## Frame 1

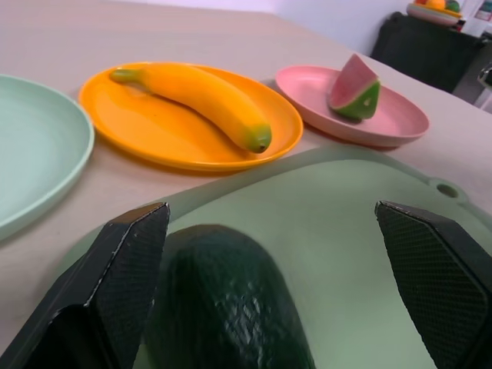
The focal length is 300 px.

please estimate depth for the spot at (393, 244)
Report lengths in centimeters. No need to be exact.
9 cm.
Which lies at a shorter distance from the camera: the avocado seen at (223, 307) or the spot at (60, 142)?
The avocado seen at (223, 307).
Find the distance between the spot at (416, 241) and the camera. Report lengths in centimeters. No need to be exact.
8 cm.
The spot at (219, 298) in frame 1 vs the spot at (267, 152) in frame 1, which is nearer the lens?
The spot at (219, 298) in frame 1.
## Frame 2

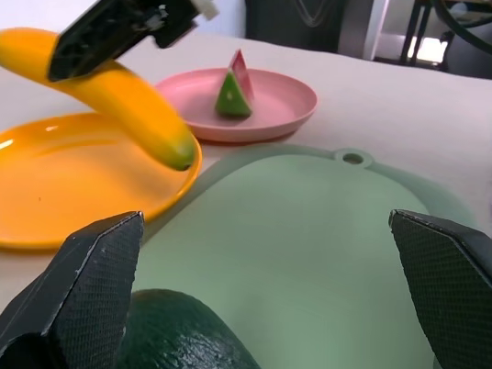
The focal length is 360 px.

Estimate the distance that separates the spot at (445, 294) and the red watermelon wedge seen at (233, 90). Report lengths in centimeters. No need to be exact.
35 cm.
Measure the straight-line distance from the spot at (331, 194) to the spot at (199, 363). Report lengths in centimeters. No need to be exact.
20 cm.
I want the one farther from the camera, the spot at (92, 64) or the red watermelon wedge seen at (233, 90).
The red watermelon wedge seen at (233, 90).
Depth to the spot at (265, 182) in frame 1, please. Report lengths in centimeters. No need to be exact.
23 cm.
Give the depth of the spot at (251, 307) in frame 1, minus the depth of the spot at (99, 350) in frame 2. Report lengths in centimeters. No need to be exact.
3 cm.
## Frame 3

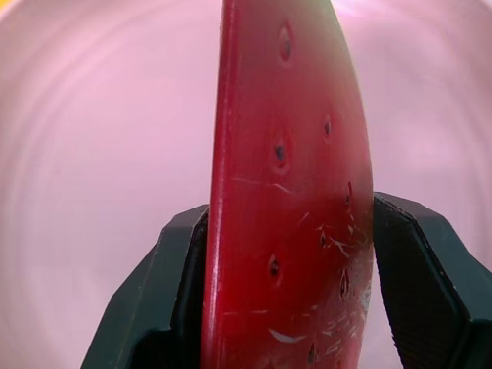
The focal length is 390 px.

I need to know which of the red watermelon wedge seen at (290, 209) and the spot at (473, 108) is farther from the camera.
The spot at (473, 108).
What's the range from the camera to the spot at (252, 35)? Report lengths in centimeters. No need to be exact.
6 cm.
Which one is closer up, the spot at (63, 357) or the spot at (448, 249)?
The spot at (448, 249).
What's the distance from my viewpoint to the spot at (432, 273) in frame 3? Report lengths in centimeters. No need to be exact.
7 cm.
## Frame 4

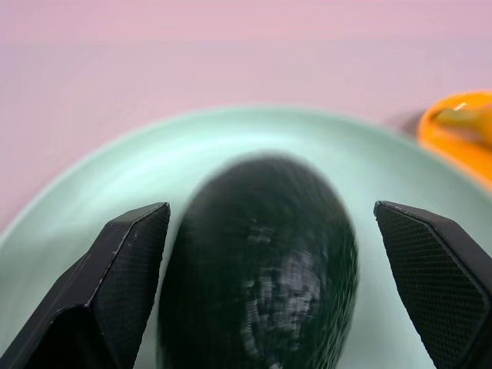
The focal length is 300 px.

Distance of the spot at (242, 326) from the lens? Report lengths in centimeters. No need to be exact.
7 cm.
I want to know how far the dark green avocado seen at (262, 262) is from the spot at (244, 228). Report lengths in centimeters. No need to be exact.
1 cm.
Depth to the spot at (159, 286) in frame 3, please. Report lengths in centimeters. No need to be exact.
6 cm.
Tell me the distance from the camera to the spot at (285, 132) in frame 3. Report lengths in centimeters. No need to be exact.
7 cm.
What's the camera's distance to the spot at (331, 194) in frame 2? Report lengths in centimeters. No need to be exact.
29 cm.
